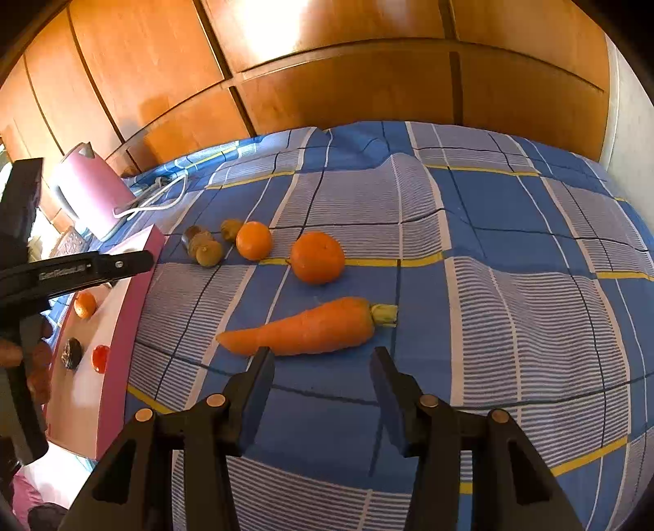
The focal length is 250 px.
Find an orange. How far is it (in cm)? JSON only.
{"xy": [316, 255], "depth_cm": 18.0}
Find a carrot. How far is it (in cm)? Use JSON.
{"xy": [346, 321], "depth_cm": 14.3}
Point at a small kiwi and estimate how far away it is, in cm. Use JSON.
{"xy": [209, 251], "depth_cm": 23.3}
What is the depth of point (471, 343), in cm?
13.2
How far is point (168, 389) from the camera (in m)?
0.162
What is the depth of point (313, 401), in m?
0.139
